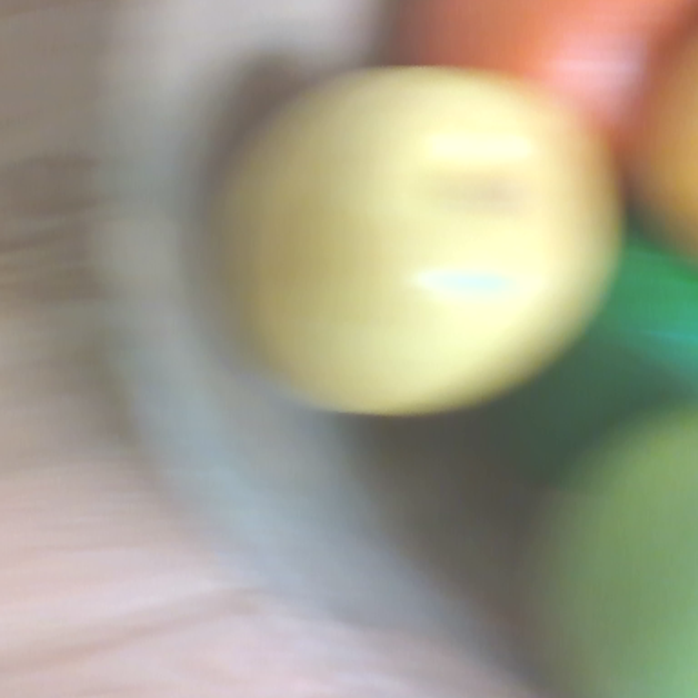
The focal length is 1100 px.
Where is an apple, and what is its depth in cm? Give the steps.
Location: (420, 220)
Edges: (418, 68), (418, 411)
Span in pixels = 411 - 68 = 343 px
Real span ≈ 7.9 cm
Depth = focal length · real span / span in pixels = 1100 · 7.9 / 343 = 25.3 cm
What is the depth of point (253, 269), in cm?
25.8
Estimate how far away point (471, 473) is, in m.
0.310
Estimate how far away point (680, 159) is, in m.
0.269
